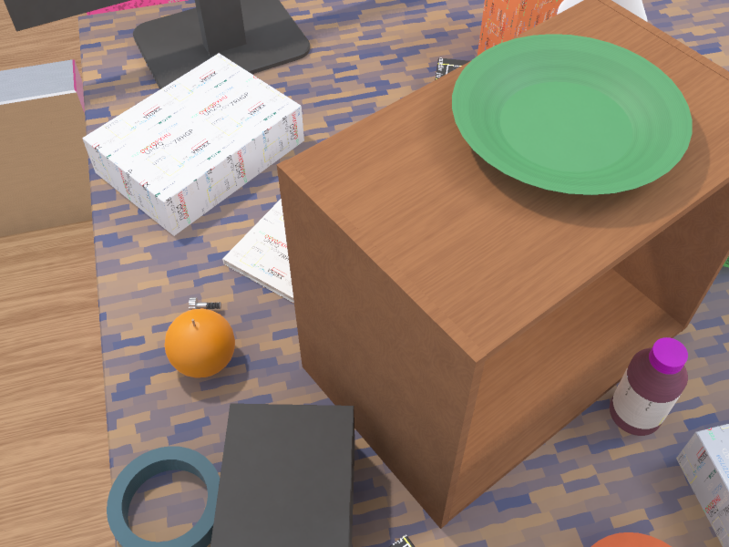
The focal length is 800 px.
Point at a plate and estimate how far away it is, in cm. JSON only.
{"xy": [571, 114], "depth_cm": 61.5}
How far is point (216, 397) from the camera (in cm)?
80.1
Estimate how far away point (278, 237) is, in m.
0.912
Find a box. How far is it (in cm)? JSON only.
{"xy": [195, 141], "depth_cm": 93.6}
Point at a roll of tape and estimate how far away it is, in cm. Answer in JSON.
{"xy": [148, 469], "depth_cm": 73.9}
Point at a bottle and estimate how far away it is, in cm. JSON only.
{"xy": [650, 387], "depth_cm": 71.3}
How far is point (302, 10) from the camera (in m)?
1.189
